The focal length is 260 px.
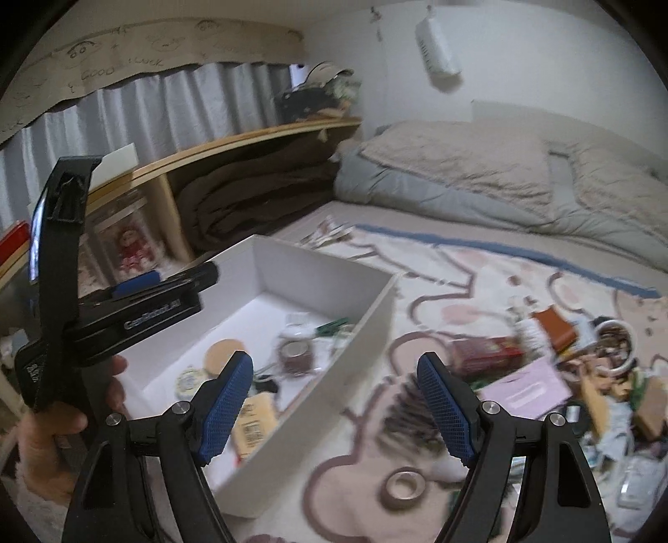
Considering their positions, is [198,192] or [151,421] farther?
[198,192]

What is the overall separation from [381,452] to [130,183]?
667 millimetres

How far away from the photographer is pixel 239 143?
62.1cm

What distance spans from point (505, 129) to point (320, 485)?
1201 mm

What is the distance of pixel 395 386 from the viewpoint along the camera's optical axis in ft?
0.952

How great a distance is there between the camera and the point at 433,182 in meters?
0.723

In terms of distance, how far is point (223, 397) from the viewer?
8.2 cm

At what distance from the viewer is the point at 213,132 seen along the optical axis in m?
0.786

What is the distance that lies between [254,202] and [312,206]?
0.260 metres

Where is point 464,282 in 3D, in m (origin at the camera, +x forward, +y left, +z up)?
(0.434, -0.235, 0.009)

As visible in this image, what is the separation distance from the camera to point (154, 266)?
0.562 meters

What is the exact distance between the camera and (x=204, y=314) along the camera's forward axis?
37.6 centimetres

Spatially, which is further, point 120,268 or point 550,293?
point 120,268

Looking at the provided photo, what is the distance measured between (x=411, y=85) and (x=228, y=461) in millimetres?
1382

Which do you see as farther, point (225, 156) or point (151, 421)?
point (225, 156)

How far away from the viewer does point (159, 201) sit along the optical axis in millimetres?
519

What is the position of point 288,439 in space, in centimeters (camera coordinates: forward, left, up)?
(17.5, 3.8, -11.9)

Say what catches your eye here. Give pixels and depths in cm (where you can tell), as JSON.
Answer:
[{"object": "pink card", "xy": [526, 389], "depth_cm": 20.7}, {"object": "tape ring", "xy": [405, 489]}, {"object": "white bowl", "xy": [616, 345]}, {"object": "red box", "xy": [484, 351], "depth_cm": 26.6}]
